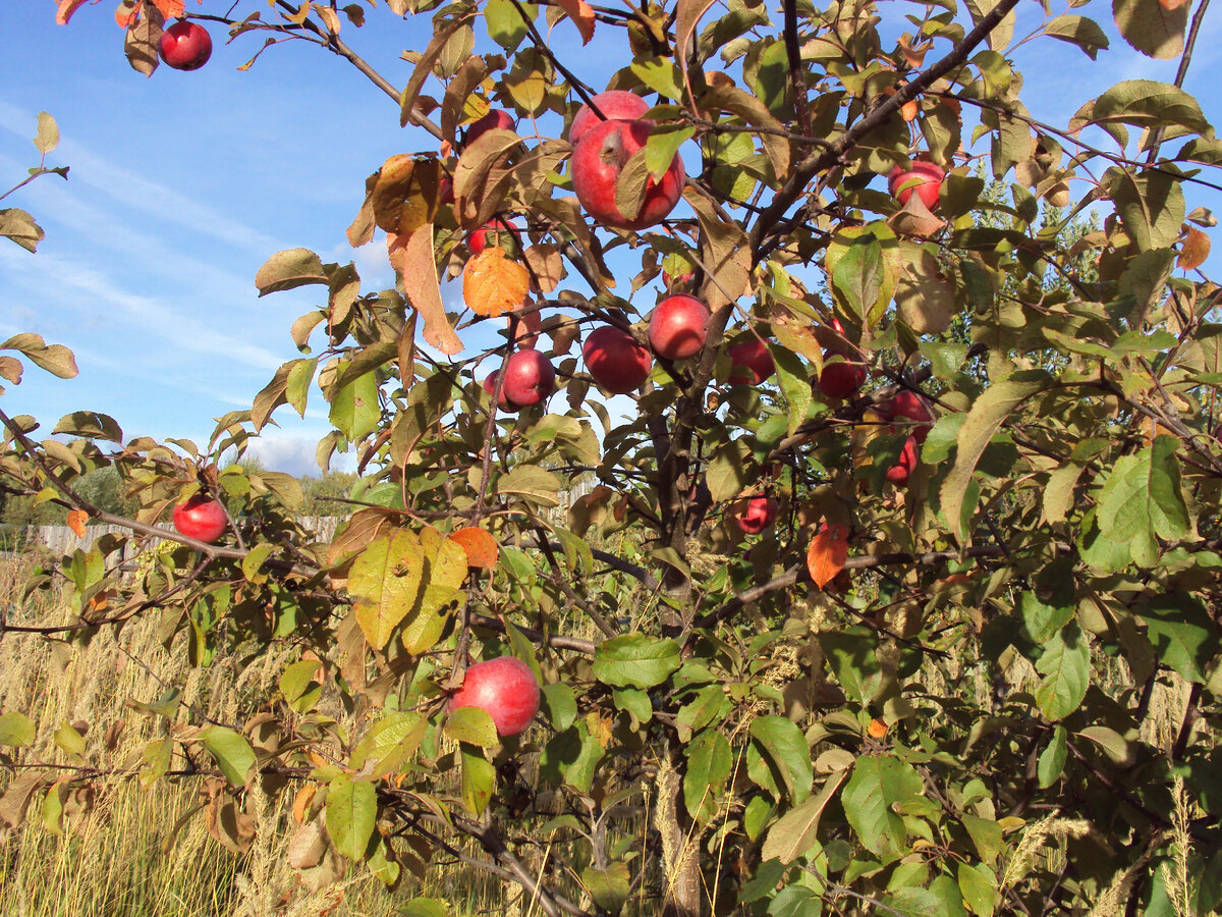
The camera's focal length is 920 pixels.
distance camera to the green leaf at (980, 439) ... 57.1 cm.
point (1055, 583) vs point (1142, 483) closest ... Point (1142, 483).
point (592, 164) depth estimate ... 57.2 cm.
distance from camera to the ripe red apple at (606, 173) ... 56.9 cm.
